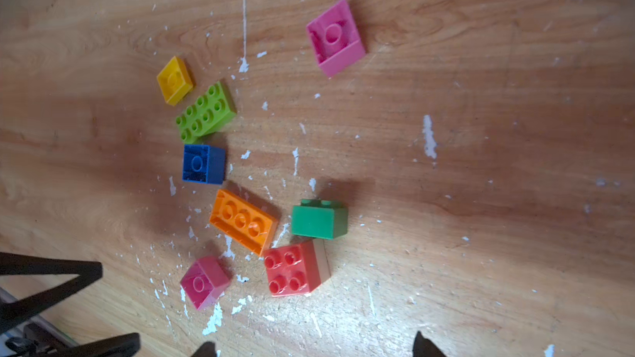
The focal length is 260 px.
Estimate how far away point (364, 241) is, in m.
0.20
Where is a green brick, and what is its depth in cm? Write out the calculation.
Pixel: (318, 221)
Edge pixels: (318, 238), (321, 200)
Size in the image = sqrt((321 - 318)^2 + (238 - 200)^2) = 38 px
True size ≈ 2.5 cm
Depth = focal length * true size / size in the image = 260 * 2.5 / 38 = 17.1 cm
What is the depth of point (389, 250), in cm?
18.8
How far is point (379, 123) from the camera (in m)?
0.19
